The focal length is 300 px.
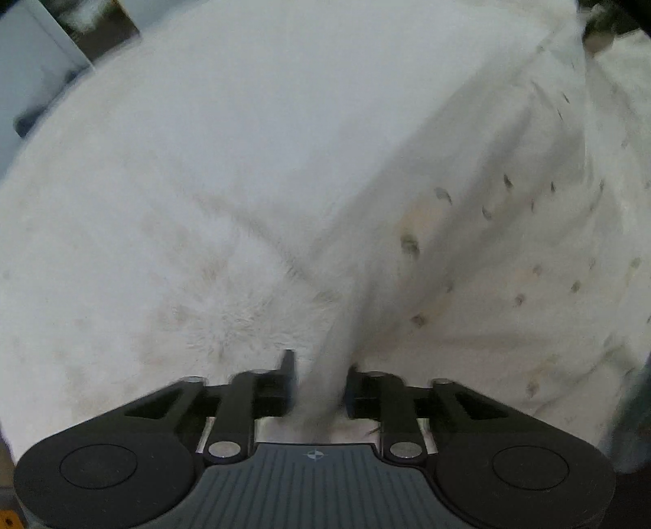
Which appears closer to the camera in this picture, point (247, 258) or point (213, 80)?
point (247, 258)

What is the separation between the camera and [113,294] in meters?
0.39

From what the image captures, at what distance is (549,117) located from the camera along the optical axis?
337mm

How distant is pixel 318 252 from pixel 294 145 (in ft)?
0.58

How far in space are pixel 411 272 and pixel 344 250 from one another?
78mm

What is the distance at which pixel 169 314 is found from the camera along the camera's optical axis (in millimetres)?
358

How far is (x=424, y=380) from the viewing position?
28.0 cm

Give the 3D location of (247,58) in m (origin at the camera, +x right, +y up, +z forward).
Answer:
(-0.163, 0.504, 0.514)

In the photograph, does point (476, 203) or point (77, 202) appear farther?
point (77, 202)

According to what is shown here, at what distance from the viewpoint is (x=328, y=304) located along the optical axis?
1.057 ft

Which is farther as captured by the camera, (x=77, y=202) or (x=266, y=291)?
(x=77, y=202)

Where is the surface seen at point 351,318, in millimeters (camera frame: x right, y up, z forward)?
(30, -31, 313)

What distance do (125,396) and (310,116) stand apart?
0.49 metres

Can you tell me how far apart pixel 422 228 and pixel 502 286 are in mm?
112

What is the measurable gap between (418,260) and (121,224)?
1.525 ft

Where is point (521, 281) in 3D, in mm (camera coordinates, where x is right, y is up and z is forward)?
(221, 7, 286)

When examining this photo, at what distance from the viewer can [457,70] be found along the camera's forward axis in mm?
395

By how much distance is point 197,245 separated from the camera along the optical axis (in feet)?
1.25

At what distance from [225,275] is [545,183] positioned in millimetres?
438

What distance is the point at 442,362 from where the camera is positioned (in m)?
0.28

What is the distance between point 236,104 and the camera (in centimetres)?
46.1
